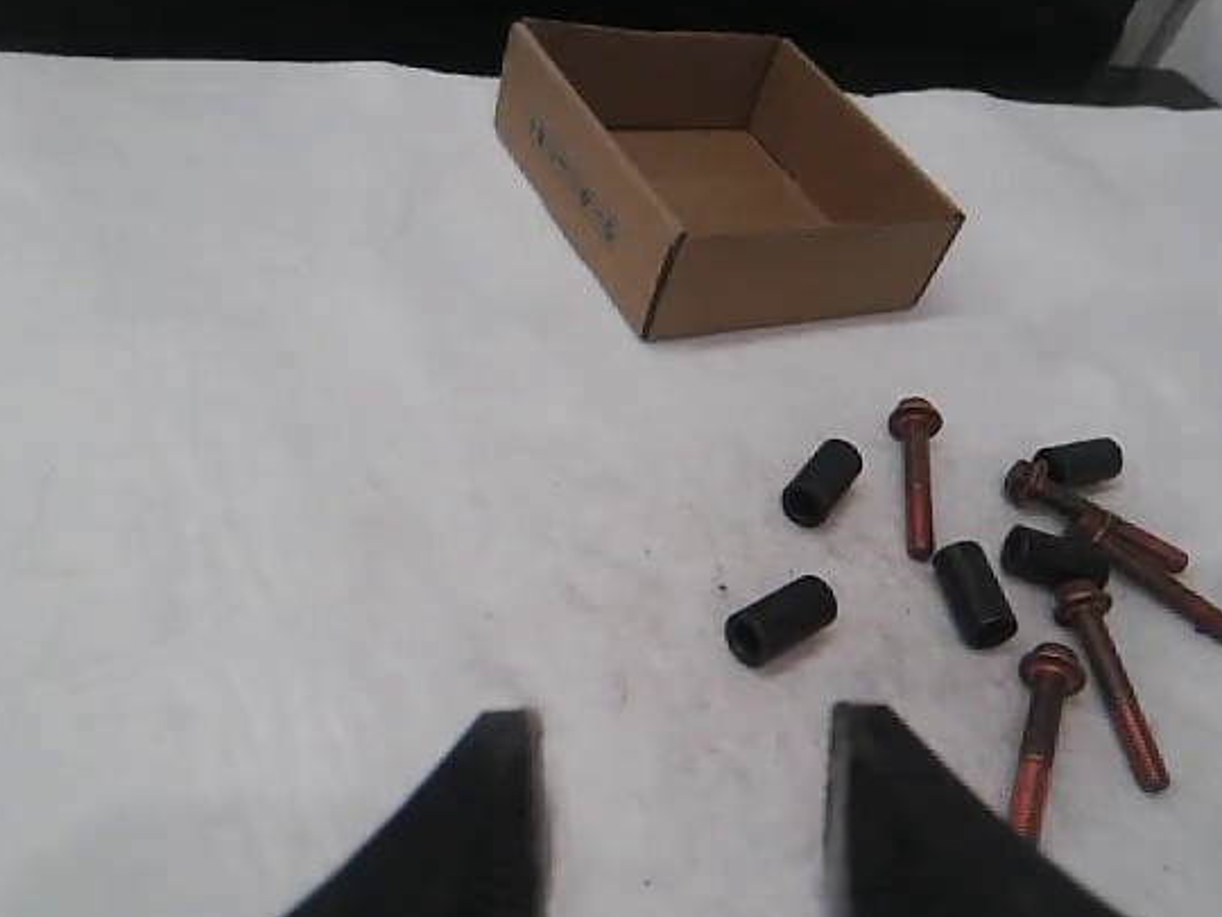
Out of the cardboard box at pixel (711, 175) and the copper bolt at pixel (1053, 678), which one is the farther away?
cardboard box
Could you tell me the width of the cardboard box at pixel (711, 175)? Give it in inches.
7.2
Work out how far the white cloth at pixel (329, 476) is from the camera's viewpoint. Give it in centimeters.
34.3
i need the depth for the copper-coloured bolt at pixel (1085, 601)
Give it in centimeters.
38.5
